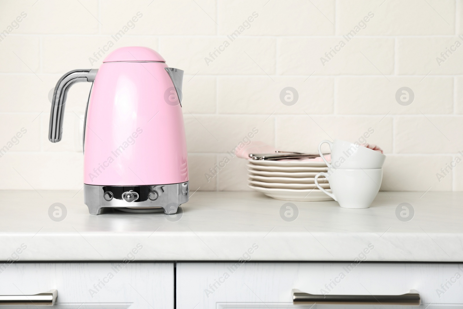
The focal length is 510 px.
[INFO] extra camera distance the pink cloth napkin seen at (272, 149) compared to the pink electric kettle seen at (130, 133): 24.7 cm
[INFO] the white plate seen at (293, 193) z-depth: 84.6 cm
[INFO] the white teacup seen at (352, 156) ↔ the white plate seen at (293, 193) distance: 13.3 cm
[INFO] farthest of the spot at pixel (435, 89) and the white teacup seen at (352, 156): The spot at pixel (435, 89)
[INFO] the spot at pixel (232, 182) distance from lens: 99.0 cm
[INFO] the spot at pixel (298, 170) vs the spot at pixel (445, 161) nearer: The spot at pixel (298, 170)
